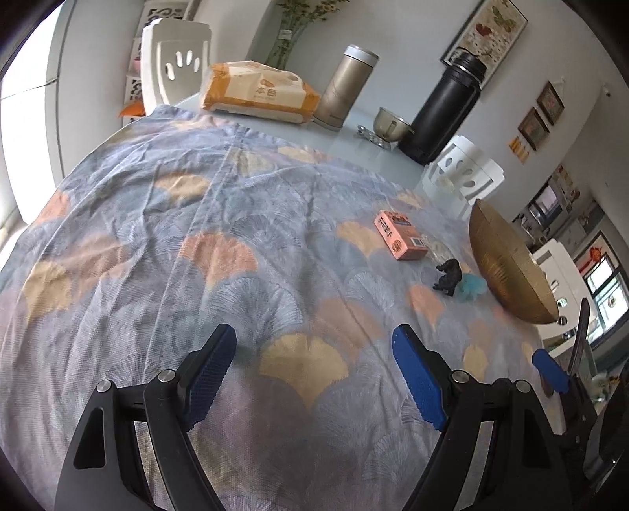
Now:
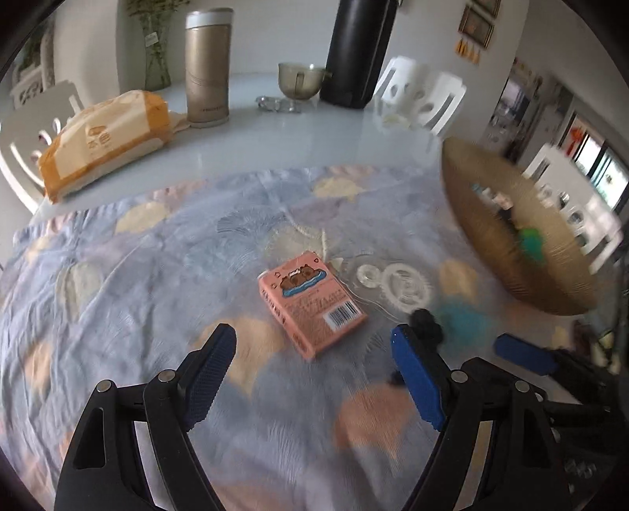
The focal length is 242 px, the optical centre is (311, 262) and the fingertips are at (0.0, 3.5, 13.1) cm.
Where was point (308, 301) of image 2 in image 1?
[404, 229]
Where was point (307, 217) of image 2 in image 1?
[395, 205]
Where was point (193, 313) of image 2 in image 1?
[338, 212]
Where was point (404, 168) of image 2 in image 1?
[446, 211]
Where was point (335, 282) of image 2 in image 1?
[414, 230]
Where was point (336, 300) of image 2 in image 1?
[416, 236]
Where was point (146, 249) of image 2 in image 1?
[309, 170]
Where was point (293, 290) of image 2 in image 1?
[397, 222]
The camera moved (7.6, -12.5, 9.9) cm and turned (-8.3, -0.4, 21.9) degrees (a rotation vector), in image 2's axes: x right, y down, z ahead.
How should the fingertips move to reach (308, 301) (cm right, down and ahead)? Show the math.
Match in image 1: (404, 229)
Lens distortion: small
Without the rotation = (404, 229) rotated by (8.3, 0.4, -21.9) degrees = (383, 158)
Disparity in y = 158 - 301 = -143 px
Pixels from centre = 158 - 262 = -104 px
Depth = (focal length · move down - pixels from centre · move ahead) / disparity = (242 · (-12.5) - (-104) · 9.9) / (-143) = (-3025 - (-1029.6)) / (-143) = -1995.4 / (-143) = 14.0 cm
Right of the camera = (x - centre x) · depth / focal length = (308 - 311) · 14.0 / 242 = -0.2 cm
Down from the camera = (y - centre y) · depth / focal length = (301 - 262) · 14.0 / 242 = 2.3 cm
From the fingertips = (right, down, depth) - fingertips = (-0.2, 2.3, 14.0) - (0.0, 3.5, 13.1) = (-0.2, -1.2, 0.9) cm
Would closing now pinch that exact spot? maybe
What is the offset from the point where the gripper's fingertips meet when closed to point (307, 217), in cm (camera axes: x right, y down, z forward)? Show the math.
Match in image 1: (395, 205)
Lens distortion: too large to triangulate
Depth by eye ≈ 20.1 cm
Right of the camera = (x - centre x) · depth / focal length = (307 - 311) · 20.1 / 242 = -0.3 cm
Down from the camera = (y - centre y) · depth / focal length = (217 - 262) · 20.1 / 242 = -3.7 cm
From the fingertips = (right, down, depth) - fingertips = (-0.3, -3.7, 20.1) - (0.0, 3.5, 13.1) = (-0.3, -7.2, 7.0) cm
Would closing now pinch that exact spot? no
